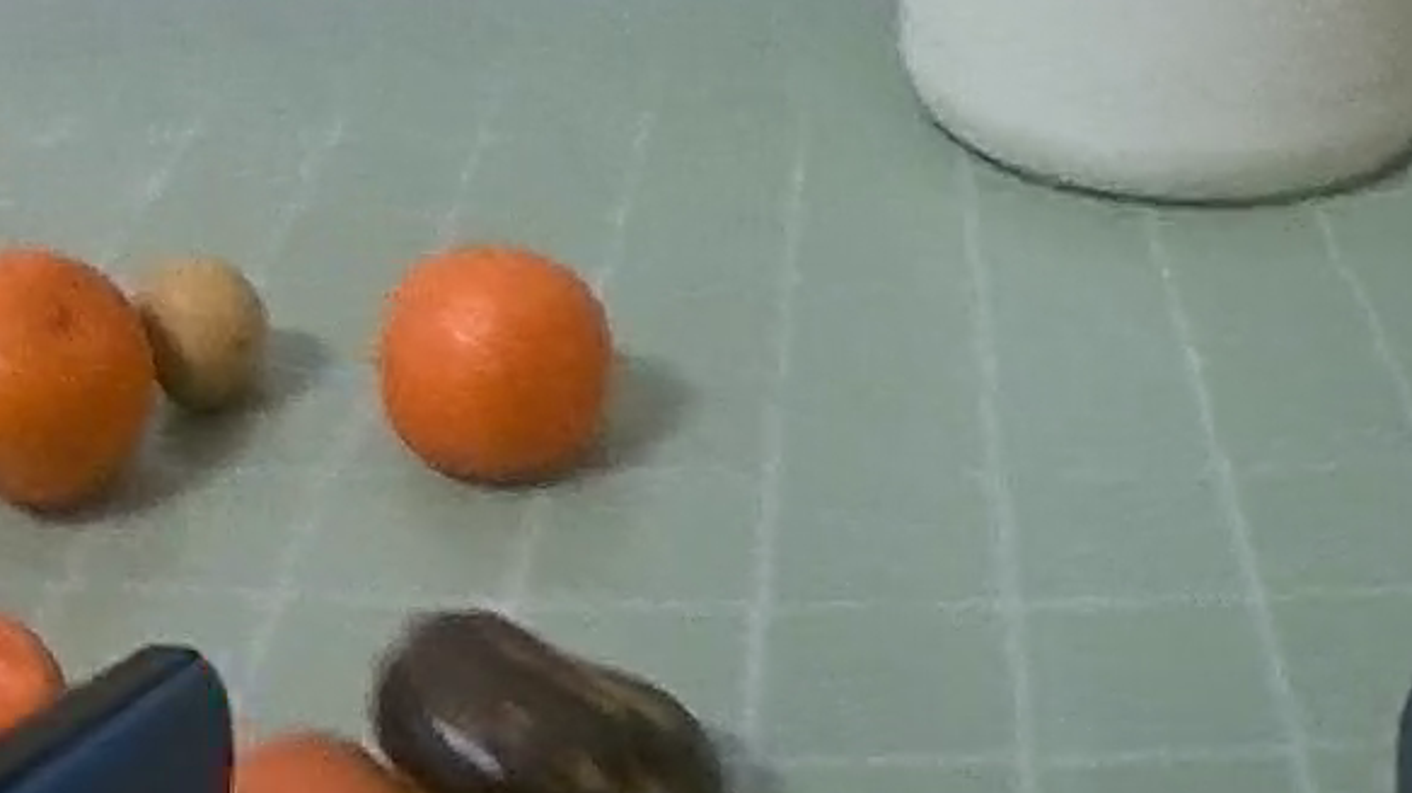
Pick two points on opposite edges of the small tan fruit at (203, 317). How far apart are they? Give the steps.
Real size ≈ 2.7 cm
Edges: (187, 260), (229, 407)
Size in the image = √((229 − 187)² + (407 − 260)²) = 153 px
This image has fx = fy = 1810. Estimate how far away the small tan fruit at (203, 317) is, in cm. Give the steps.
Depth = focal length × real size / size in the image = 1810 × 2.7 / 153 = 31.9 cm
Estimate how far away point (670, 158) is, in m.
0.400
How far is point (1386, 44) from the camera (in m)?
0.365
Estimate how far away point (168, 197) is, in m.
0.385
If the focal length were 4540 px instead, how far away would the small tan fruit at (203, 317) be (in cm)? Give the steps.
Depth = focal length × real size / size in the image = 4540 × 2.7 / 153 = 80.1 cm
